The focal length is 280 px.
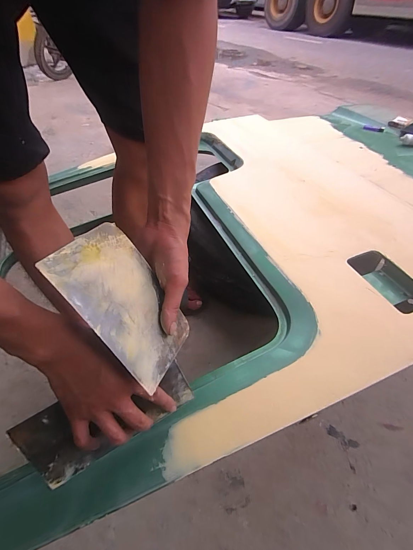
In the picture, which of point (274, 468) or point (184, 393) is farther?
point (274, 468)

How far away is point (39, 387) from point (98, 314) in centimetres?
55.9

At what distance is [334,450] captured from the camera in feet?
1.93

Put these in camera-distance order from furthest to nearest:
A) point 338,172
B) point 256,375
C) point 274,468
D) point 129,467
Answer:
point 338,172, point 274,468, point 256,375, point 129,467

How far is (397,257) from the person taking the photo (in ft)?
1.83

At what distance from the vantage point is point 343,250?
573 millimetres

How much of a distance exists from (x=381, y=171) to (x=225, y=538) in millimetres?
970

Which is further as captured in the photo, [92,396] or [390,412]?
[390,412]

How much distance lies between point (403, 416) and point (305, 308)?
40.9 cm

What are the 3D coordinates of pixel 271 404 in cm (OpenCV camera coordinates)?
(9.0, 18.0, 38.2)

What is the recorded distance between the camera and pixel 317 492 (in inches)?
21.17

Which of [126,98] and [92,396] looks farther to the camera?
[126,98]

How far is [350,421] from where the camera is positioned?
62.5 cm

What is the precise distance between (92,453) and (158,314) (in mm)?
197

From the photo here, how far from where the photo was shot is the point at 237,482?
0.54m

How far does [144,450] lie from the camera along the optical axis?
0.36m

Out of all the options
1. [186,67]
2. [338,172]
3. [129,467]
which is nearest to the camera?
[186,67]

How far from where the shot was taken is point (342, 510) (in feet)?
1.72

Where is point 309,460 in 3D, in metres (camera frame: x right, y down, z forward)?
(0.213, 0.386, 0.572)

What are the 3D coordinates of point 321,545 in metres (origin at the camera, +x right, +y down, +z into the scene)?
(0.204, 0.481, 0.489)

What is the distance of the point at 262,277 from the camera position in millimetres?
562

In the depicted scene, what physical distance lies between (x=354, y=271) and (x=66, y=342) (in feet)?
1.66

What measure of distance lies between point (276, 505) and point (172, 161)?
626mm
